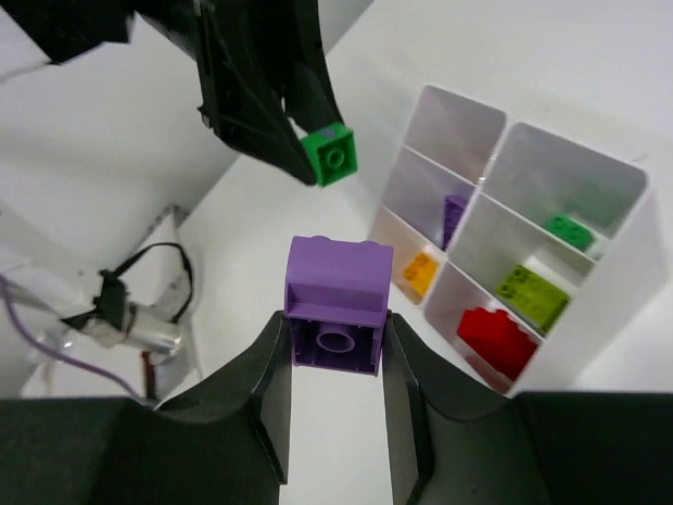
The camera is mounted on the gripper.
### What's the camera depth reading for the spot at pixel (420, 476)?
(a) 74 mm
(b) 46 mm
(a)

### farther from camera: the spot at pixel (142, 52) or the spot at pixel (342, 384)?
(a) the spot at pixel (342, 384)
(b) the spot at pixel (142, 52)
(b)

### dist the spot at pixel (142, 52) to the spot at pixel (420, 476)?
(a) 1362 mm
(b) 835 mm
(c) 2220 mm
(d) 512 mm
(b)

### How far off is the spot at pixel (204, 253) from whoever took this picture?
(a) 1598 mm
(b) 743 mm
(b)

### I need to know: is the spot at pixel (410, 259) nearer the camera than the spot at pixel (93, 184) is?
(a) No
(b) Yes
(b)

